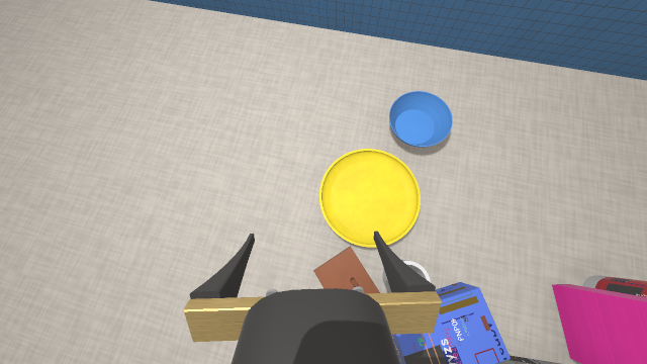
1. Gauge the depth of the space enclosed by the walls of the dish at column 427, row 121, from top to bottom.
Roughly 0.026 m.
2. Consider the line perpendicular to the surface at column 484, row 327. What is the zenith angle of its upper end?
Roughly 0 deg.
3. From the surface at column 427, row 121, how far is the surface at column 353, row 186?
Roughly 0.161 m.
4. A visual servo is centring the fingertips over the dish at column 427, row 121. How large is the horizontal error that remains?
Roughly 0.227 m.
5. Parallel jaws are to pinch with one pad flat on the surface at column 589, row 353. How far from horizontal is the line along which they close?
Roughly 0 deg.
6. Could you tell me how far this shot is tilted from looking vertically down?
Roughly 15 deg.
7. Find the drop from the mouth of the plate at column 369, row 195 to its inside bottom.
Roughly 0.011 m.
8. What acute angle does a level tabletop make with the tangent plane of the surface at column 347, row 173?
Roughly 1 deg.
